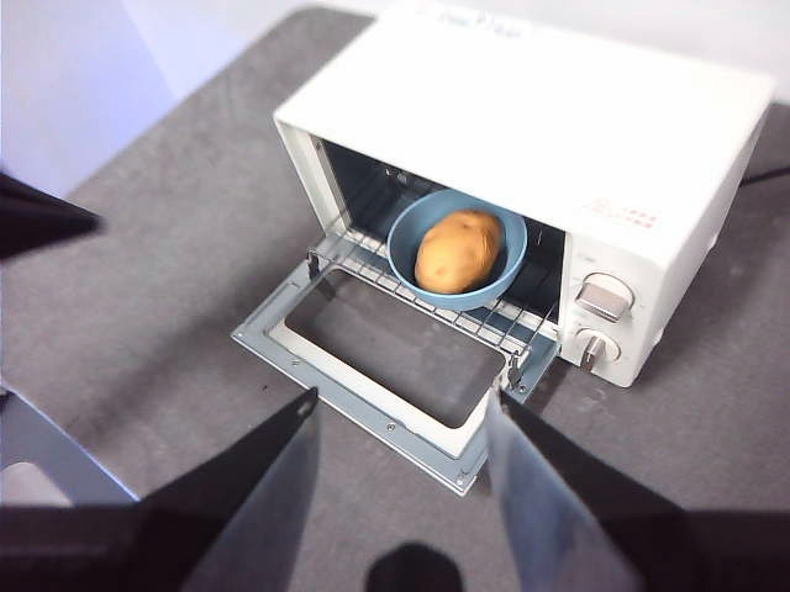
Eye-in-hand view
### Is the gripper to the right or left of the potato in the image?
left

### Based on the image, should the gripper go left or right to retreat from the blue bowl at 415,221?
left

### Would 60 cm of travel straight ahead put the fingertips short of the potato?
no

